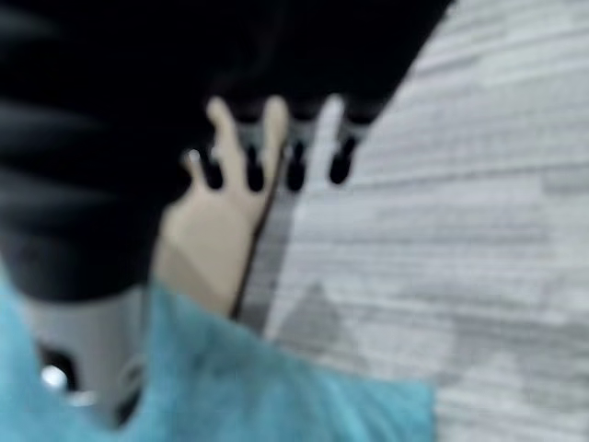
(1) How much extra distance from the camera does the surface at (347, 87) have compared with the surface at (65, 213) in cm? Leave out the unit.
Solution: 2.1
